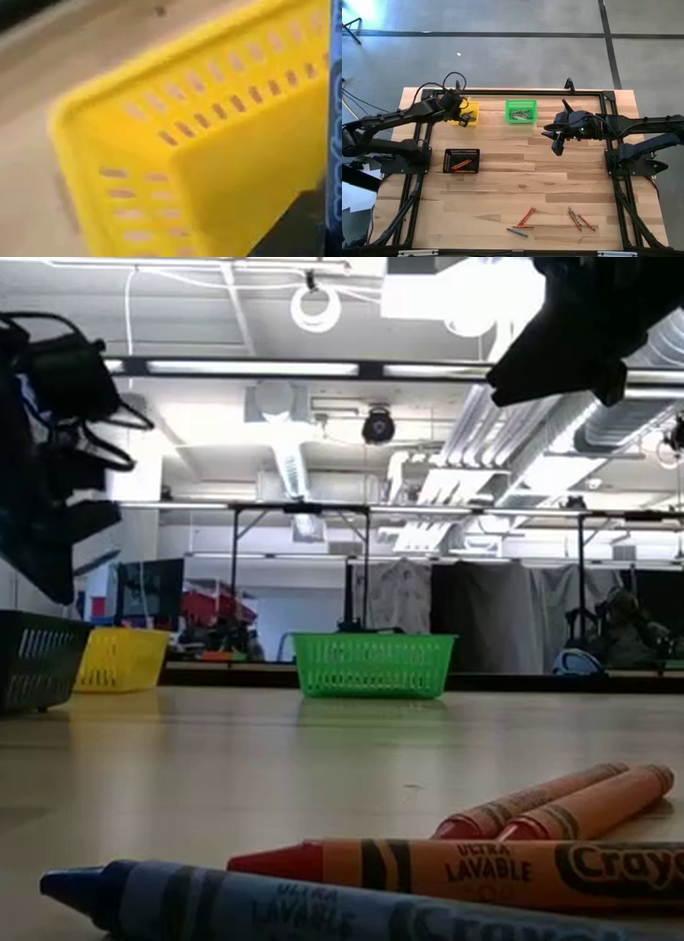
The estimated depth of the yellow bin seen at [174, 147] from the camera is 19.6 centimeters.
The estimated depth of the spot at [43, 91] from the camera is 23.5 centimeters.
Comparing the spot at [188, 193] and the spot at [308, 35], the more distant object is the spot at [188, 193].
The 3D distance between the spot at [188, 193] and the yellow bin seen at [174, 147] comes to 1.8 centimeters.
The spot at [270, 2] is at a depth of 14.7 centimeters.
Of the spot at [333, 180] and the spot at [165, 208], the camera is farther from the spot at [165, 208].
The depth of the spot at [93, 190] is 15.8 centimeters.
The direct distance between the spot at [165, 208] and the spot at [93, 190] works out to 3.6 centimeters.
